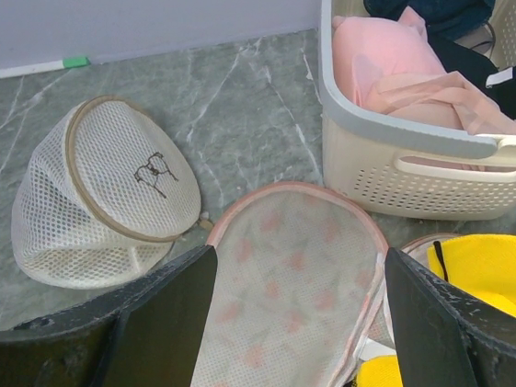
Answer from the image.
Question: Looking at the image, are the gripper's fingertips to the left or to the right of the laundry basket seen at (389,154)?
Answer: left

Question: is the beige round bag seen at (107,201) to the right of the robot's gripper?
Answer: no

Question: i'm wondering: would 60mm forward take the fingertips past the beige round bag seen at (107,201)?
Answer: no

